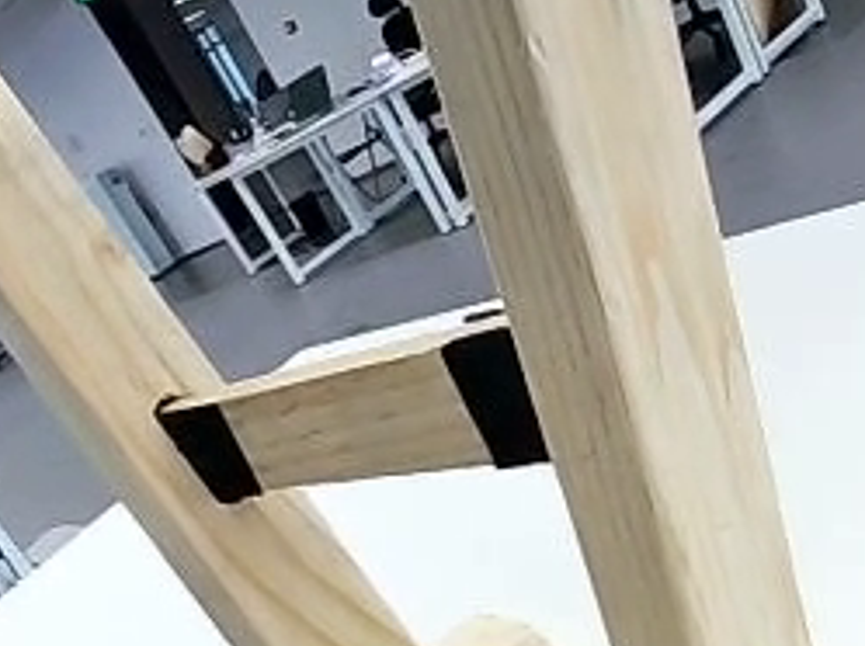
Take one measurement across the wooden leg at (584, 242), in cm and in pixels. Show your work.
Actual size ~ 3.3 cm
Opposite edges: (495, 263), (715, 213)
Size in the image = sqrt((715 - 495)**2 + (263 - 213)**2) = 226 px
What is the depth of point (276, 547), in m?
0.255
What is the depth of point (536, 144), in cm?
13.2
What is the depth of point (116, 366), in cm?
25.0
